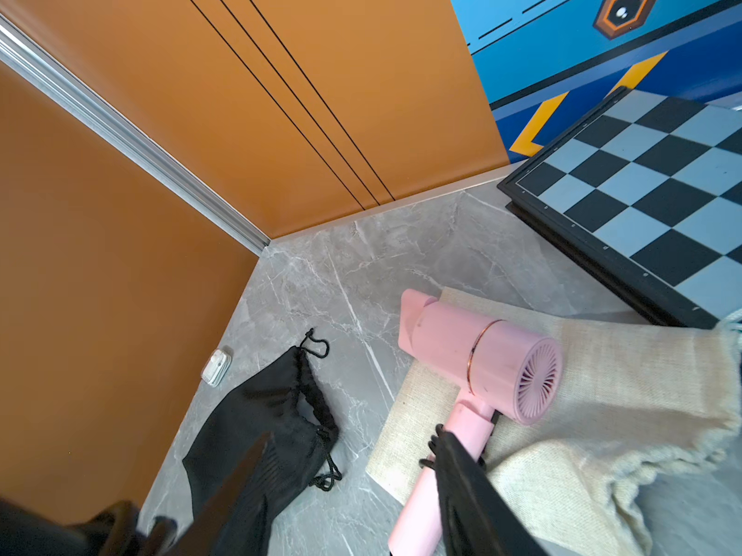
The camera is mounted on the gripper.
Work out how far the gripper fingertips are from the black drawstring bag at pixel column 258, row 408.
A) 39 centimetres
B) 26 centimetres
Answer:
A) 39 centimetres
Lateral offset, tool tip to the beige cloth bag at pixel column 644, row 413?
A) 20 centimetres right
B) 20 centimetres left
Answer:
A) 20 centimetres right
Give the distance from the end effector fingertips to the pale pink hair dryer at pixel column 502, row 362.
A) 5 centimetres
B) 12 centimetres
C) 8 centimetres
D) 18 centimetres
Answer:
D) 18 centimetres
15 centimetres forward along the gripper axis — would that still leave it short of the beige cloth bag at pixel column 644, row 413?
A) No
B) Yes
Answer:
A) No
